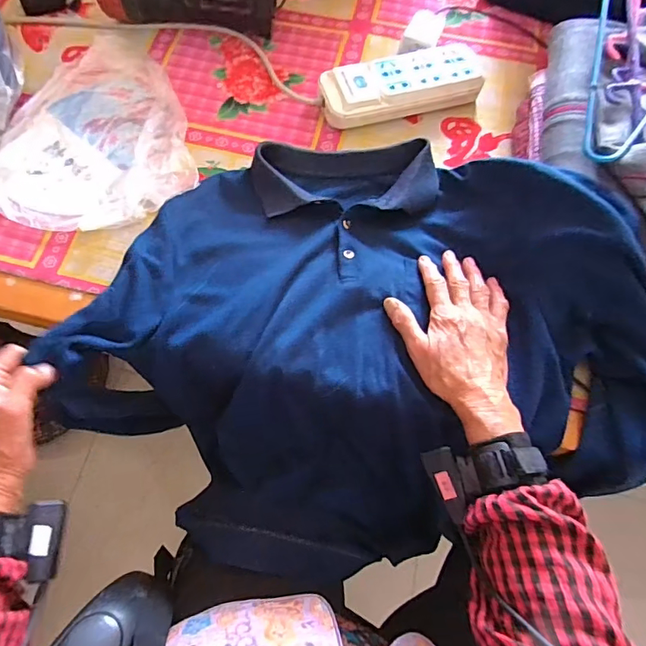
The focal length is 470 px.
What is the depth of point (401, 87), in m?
0.587
